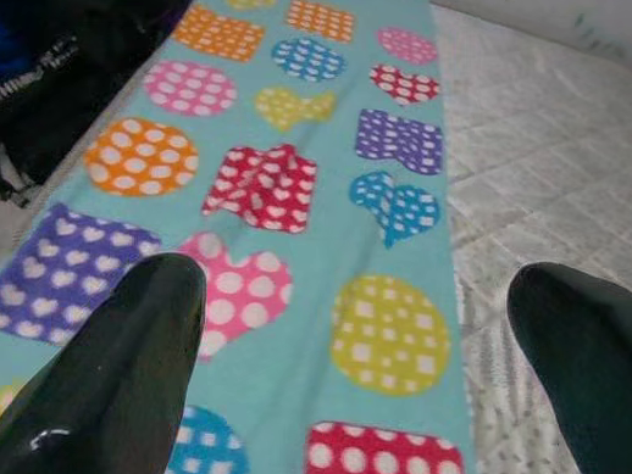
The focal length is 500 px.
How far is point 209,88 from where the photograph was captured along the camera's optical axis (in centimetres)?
49.0

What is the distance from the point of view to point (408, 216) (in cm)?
42.7

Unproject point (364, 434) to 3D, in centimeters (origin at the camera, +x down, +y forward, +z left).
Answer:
(11.4, 28.2, -2.8)

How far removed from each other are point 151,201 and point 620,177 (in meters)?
0.523

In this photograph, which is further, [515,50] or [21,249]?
[515,50]

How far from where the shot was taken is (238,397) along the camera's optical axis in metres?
0.281

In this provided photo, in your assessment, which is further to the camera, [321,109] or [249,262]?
[321,109]

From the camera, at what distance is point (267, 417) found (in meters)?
0.276

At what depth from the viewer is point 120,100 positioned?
1.464 feet

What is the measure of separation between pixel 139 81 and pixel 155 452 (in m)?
0.454

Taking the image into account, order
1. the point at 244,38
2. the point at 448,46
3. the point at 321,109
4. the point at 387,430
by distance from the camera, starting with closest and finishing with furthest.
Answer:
the point at 387,430
the point at 321,109
the point at 244,38
the point at 448,46

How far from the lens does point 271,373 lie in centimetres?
29.5

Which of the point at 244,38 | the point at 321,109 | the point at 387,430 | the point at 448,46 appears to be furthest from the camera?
the point at 448,46

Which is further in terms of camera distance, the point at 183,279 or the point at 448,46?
the point at 448,46

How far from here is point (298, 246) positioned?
14.61 inches

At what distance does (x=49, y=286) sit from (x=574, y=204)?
18.97 inches

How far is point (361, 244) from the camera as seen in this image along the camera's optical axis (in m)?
0.389

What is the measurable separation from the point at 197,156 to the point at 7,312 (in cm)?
18.7

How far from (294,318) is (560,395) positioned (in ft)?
0.817

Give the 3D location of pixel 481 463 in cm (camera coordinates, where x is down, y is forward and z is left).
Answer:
(13.5, 28.8, -9.8)

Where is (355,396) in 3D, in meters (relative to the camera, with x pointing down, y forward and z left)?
(0.097, 0.297, -0.025)

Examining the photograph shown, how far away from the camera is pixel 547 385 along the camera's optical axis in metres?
0.089

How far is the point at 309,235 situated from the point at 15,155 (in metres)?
0.556
